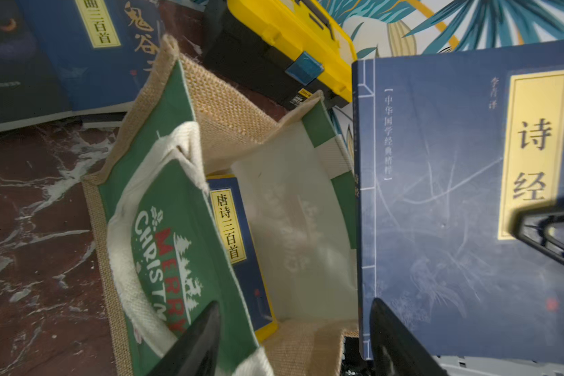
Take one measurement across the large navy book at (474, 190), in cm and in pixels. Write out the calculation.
Real span ≈ 18.1 cm
Edges: (471, 355), (478, 50)
Apparent span = √((478 - 471)² + (355 - 50)²) = 305 px
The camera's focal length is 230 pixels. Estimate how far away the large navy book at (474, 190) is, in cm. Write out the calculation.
Distance = focal length × real span / apparent span = 230 × 18.1 / 305 = 13.6 cm
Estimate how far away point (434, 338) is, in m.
0.155
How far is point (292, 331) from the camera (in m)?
0.287
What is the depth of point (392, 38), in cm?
57.2
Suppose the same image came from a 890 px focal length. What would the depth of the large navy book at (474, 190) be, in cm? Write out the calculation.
Distance = focal length × real span / apparent span = 890 × 18.1 / 305 = 52.8 cm
